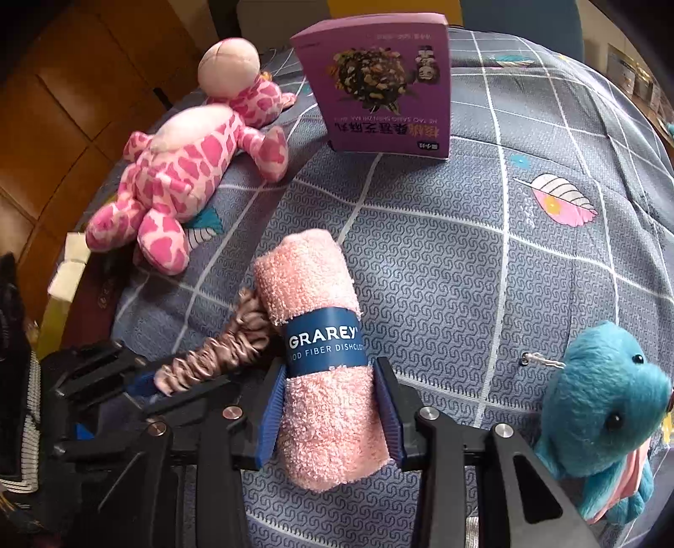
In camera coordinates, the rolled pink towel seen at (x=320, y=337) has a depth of 10.6 centimeters.
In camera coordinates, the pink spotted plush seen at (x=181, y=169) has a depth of 16.9 centimeters.
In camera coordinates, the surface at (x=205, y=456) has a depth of 5.5 centimeters.
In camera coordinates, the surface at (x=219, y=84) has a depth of 18.0 centimeters.
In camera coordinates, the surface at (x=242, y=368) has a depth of 12.3 centimeters.
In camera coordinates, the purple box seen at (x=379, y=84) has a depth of 13.0 centimeters.
